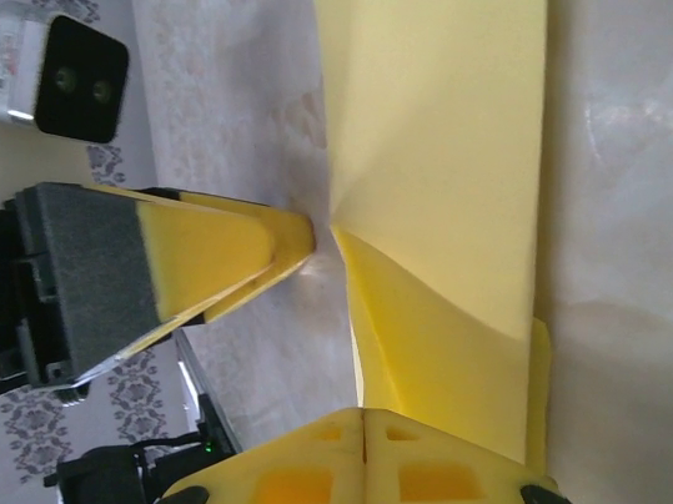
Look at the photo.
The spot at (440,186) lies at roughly 11.9 cm from the camera.
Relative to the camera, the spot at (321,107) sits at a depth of 17.3 cm.
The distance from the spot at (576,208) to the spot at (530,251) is 1.4 cm.
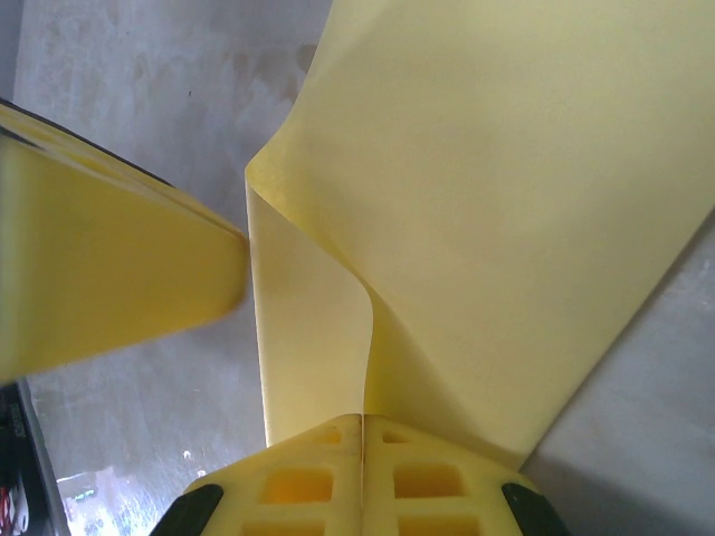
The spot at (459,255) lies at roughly 8.6 cm from the camera.
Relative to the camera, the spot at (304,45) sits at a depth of 12.3 cm.
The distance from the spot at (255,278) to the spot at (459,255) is 6.9 cm.
